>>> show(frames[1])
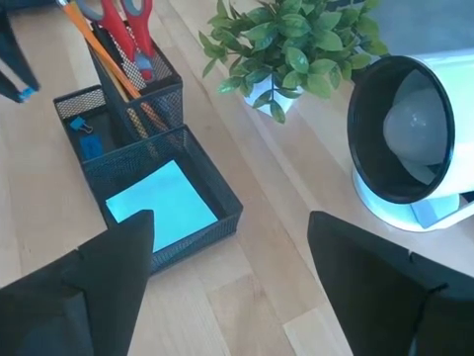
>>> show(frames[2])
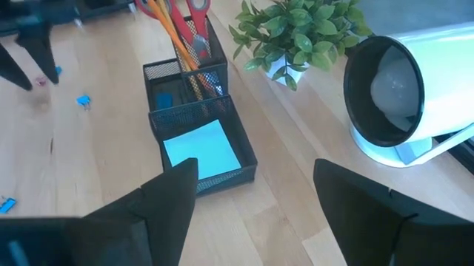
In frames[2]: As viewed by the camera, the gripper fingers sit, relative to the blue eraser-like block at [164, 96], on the right.
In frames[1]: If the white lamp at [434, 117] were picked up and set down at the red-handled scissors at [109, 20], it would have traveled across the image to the left.
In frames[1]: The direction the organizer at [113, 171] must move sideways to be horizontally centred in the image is right.
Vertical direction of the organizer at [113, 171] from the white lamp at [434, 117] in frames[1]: down
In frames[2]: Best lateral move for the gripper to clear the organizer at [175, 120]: right.
